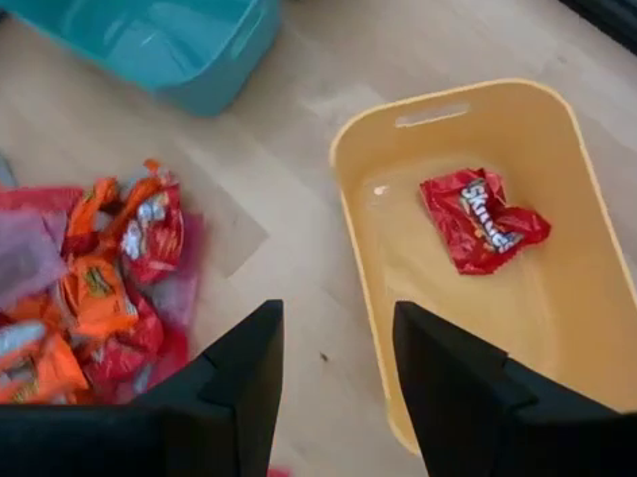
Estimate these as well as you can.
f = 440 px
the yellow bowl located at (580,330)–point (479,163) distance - 132 mm
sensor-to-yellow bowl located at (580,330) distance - 281 mm
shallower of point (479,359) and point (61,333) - point (479,359)
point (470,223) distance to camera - 311 mm
